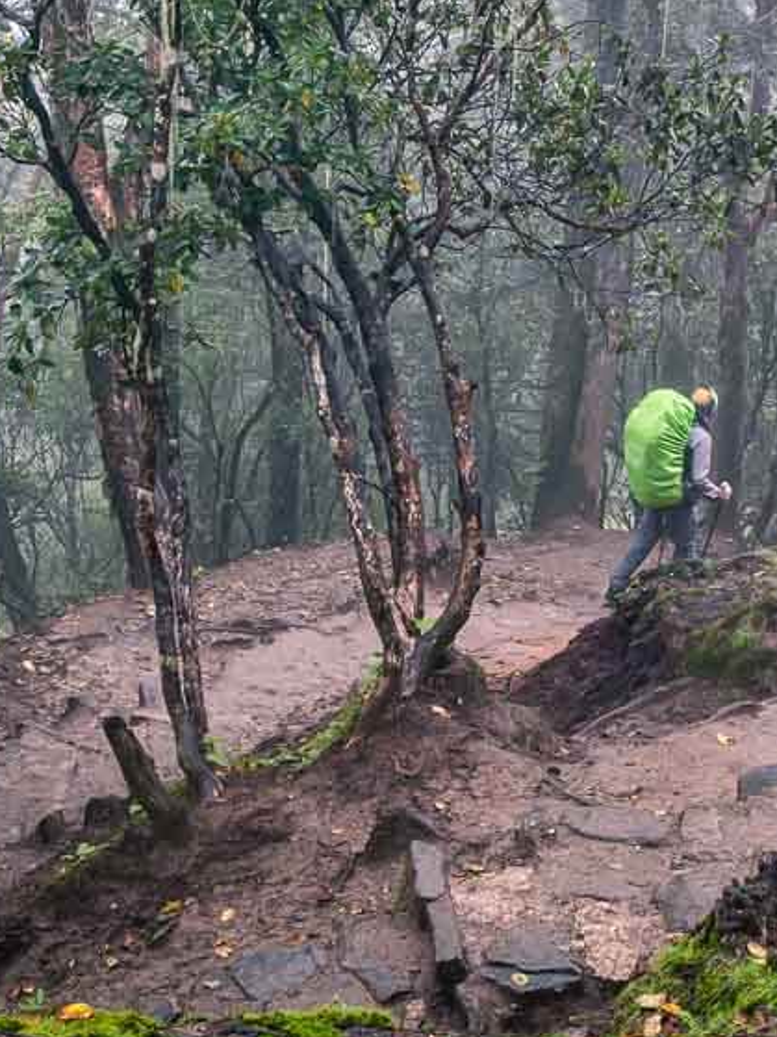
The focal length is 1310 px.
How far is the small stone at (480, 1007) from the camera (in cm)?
483.2
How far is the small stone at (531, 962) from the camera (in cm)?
502.7
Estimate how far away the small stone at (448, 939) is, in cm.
519.7
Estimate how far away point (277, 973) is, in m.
5.328
